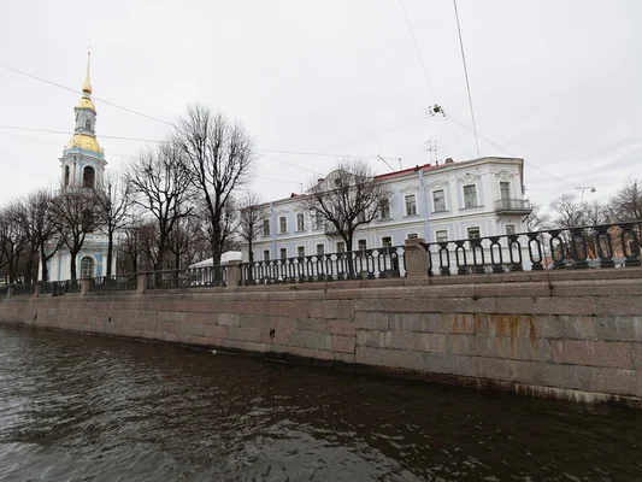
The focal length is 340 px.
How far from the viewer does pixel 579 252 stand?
239 inches

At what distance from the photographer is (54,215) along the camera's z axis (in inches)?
939

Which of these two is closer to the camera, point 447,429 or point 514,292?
point 447,429

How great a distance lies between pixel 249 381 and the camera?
24.4 ft

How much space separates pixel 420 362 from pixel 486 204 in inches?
737

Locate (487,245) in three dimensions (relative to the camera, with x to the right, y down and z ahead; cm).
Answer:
(903, 23, 1871)

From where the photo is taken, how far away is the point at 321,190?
24.9 metres

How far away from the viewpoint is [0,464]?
13.5 feet

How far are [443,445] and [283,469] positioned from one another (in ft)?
6.68

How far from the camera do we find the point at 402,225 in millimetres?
25389

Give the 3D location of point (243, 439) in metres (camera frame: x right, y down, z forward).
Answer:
(-1.08, 2.76, 4.69)

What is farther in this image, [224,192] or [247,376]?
[224,192]

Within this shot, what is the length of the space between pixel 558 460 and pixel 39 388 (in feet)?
31.3

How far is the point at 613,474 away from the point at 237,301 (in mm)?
8738

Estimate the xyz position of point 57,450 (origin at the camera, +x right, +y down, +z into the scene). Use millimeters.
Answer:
(-3560, 2817, 4489)

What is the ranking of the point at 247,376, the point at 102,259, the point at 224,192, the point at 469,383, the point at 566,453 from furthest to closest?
the point at 102,259, the point at 224,192, the point at 247,376, the point at 469,383, the point at 566,453

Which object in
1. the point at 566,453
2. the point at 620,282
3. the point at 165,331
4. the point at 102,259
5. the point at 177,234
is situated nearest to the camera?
the point at 566,453

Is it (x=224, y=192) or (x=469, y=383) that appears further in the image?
(x=224, y=192)

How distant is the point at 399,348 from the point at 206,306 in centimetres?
674

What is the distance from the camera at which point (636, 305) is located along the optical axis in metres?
5.21

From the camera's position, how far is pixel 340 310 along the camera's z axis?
26.8ft

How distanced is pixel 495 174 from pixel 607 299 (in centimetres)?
1948

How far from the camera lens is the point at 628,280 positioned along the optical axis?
534 centimetres
